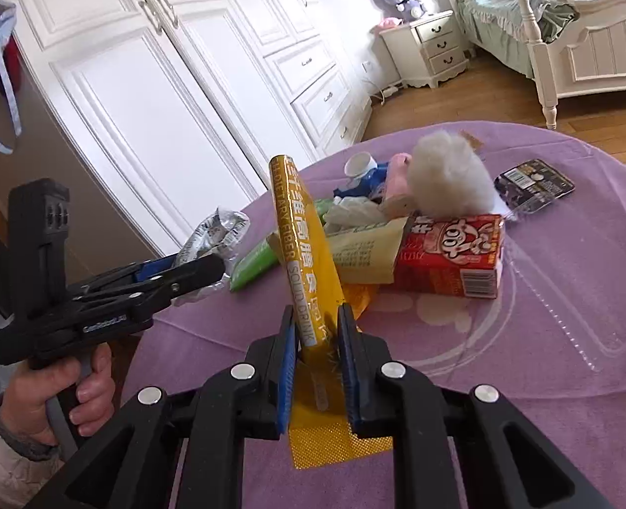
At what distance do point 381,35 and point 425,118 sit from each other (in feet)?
3.63

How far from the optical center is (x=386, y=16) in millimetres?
2040

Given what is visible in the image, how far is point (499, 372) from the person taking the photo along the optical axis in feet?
0.45

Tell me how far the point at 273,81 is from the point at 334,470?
127.6cm

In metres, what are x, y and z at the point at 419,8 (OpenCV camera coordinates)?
(0.926, -2.130, 1.872)

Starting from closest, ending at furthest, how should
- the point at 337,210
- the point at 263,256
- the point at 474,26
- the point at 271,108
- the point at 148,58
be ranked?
the point at 337,210 < the point at 263,256 < the point at 148,58 < the point at 271,108 < the point at 474,26

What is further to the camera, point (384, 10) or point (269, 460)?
point (384, 10)

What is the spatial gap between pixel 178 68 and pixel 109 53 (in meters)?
0.23

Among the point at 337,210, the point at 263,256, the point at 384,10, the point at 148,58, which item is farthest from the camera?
the point at 384,10

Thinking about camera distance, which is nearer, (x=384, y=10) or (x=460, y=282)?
(x=460, y=282)

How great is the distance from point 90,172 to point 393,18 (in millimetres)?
2590

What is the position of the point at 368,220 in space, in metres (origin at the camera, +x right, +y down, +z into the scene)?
(0.046, -0.028, 0.249)

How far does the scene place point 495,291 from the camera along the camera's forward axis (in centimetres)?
16.3

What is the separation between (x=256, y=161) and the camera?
3.122 ft

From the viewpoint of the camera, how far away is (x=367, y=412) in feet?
0.23

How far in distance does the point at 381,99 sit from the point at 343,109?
0.89 metres

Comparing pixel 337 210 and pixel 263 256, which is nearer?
pixel 337 210

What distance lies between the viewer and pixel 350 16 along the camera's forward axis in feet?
6.52

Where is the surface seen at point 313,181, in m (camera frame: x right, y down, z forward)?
(0.000, -0.099, 0.404)

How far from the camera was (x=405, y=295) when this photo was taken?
21.0cm

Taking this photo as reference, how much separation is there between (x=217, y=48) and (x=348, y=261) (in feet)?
3.27

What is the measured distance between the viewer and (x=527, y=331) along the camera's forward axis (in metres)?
0.14

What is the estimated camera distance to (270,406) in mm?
71
